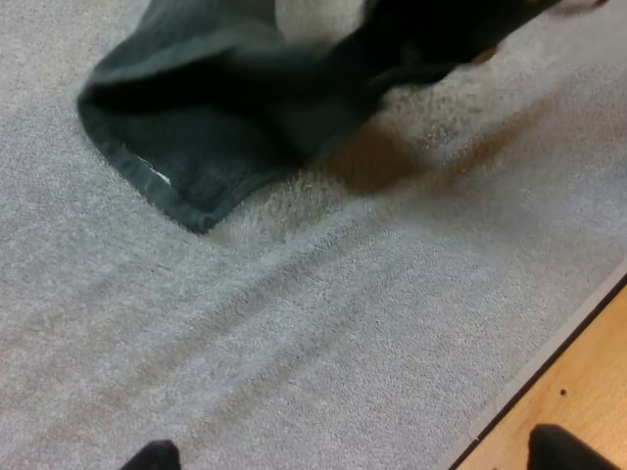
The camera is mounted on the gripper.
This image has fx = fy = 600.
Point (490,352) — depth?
388 mm
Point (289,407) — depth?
349 mm
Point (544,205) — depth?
444 mm
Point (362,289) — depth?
387 mm
